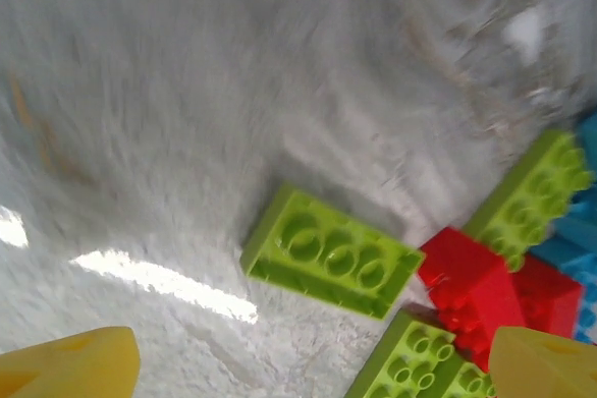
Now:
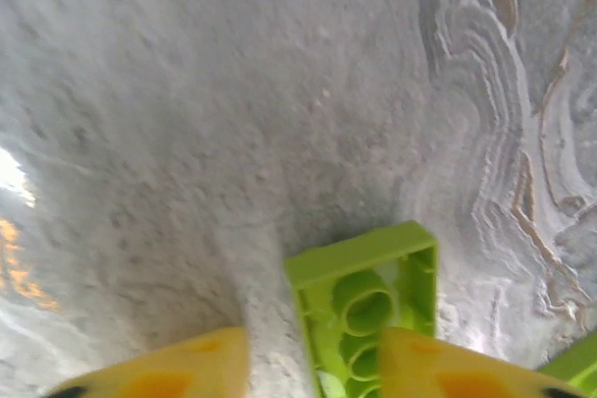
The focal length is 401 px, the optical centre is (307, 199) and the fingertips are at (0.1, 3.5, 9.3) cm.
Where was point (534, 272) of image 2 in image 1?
[450, 99]
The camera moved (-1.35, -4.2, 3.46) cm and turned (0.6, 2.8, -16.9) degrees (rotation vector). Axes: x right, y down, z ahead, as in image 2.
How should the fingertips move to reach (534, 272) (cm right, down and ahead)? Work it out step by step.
In image 1: (450, 99)
Lens distortion: small
Corrected for the turn = (450, 99) rotated by (-0.6, -2.8, 16.9) degrees = (450, 147)
Disparity in y = 147 - 272 = -125 px
Pixels from centre = 147 - 199 = -52 px
Depth = (focal length * move down - pixels from centre * move ahead) / disparity = (401 * (-4.2) - (-52) * 3.46) / (-125) = (-1684.2 - (-179.92)) / (-125) = -1504.28 / (-125) = 12.0 cm
Right of the camera = (x - centre x) * depth / focal length = (534 - 307) * 12.0 / 401 = 6.8 cm
Down from the camera = (y - centre y) * depth / focal length = (272 - 199) * 12.0 / 401 = 2.2 cm
Offset = (right, down, depth) - fingertips = (6.8, 2.2, 12.0) - (0.1, 3.5, 9.3) = (6.7, -1.3, 2.7) cm
Between the fingers? no
